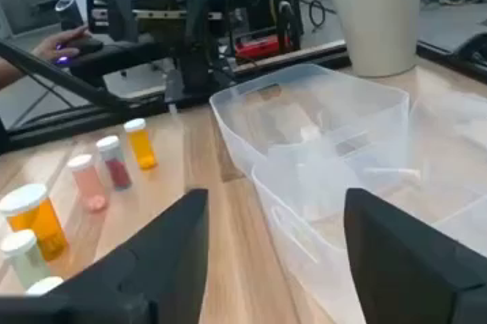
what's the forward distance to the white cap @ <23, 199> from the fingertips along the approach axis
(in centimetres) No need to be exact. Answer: 26
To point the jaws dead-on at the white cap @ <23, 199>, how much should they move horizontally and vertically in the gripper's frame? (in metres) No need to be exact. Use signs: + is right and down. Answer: (-0.20, 0.15)
